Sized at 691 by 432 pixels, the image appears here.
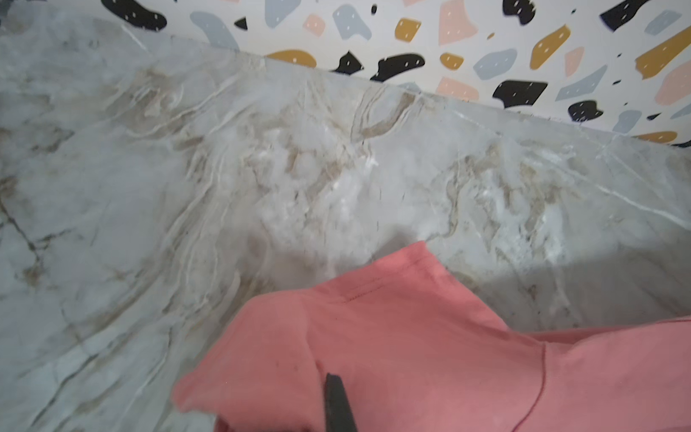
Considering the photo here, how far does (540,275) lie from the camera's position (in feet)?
0.843

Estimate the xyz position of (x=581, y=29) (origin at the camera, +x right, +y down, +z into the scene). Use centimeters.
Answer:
(21.9, -16.2, 29.7)

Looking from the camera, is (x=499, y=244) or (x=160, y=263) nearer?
(x=160, y=263)

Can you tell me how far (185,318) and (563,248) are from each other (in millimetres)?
318

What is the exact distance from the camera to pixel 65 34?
216 millimetres

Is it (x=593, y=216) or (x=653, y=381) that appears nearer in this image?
(x=653, y=381)

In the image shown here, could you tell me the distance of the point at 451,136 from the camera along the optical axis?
29.4cm

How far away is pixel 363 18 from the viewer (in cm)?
26.9

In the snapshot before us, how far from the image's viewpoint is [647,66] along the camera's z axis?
338 mm

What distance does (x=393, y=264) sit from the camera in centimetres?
21.6

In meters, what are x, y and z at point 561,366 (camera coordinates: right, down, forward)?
(0.142, 0.093, 0.196)

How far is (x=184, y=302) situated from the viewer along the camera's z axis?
0.168 meters

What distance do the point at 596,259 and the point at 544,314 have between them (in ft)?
0.294

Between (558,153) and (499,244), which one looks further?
(558,153)

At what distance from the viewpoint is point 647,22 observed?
297 millimetres

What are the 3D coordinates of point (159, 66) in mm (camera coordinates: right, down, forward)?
(-153, -114, 229)

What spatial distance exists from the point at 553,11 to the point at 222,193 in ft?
1.064

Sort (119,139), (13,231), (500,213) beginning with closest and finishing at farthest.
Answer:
(13,231) < (119,139) < (500,213)

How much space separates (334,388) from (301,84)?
24.6cm

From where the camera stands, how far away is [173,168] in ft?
0.653

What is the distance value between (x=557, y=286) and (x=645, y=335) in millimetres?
58

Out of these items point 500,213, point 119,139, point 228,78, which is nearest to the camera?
point 119,139

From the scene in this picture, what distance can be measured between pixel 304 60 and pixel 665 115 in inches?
17.90
